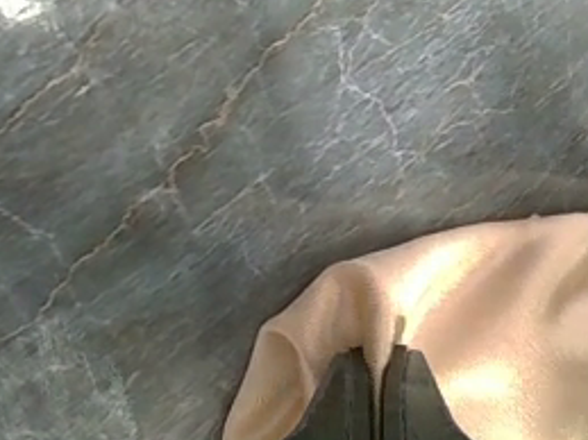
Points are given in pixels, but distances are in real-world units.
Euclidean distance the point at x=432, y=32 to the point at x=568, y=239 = 2.7 inches
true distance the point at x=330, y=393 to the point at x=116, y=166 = 1.6 inches
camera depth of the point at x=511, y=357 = 6.7 inches
